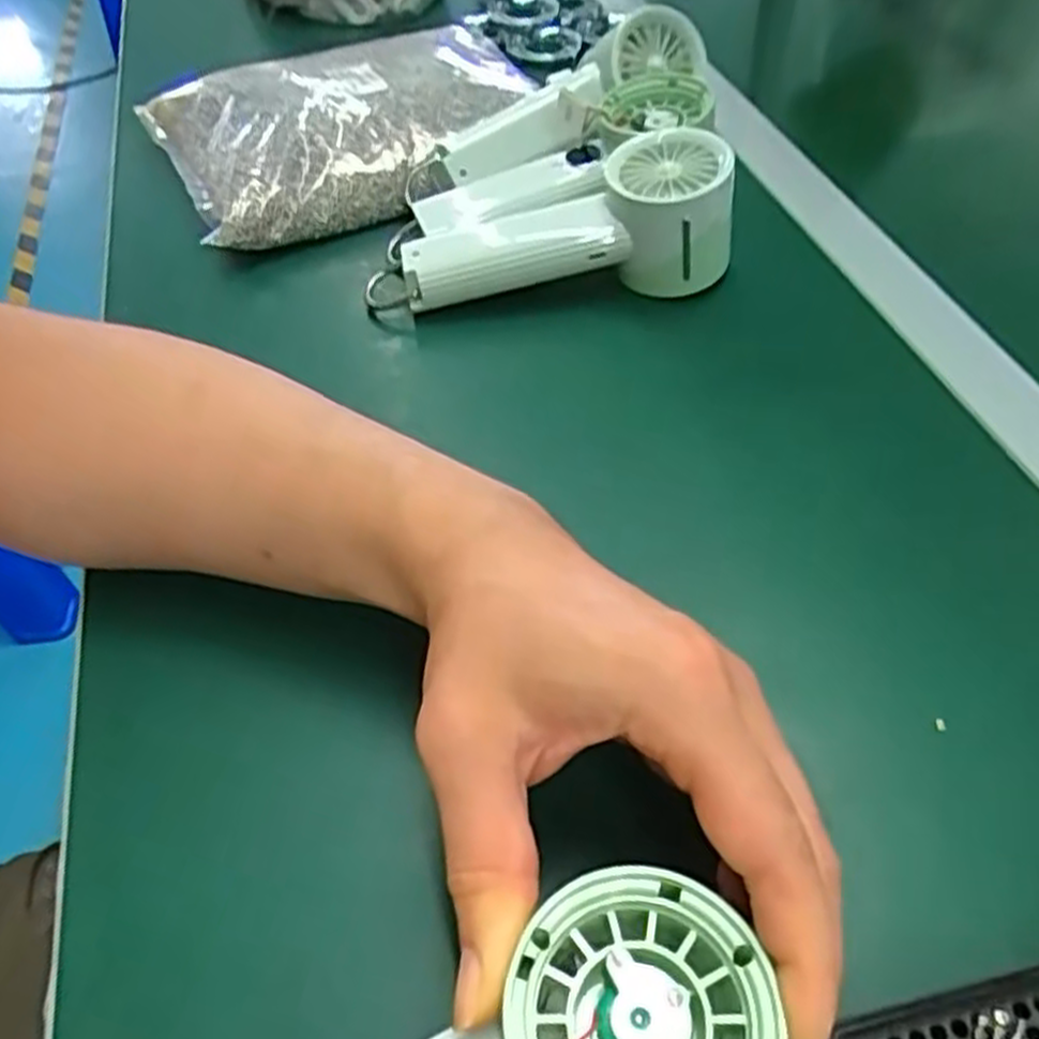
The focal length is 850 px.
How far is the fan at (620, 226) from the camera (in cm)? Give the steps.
Edges: (370, 277), (729, 259)
Real size ≈ 18.9 cm
Apparent size = √((729 - 370)² + (277 - 259)²) = 359 px
Depth = focal length × real size / apparent size = 850 × 18.9 / 359 = 44.7 cm
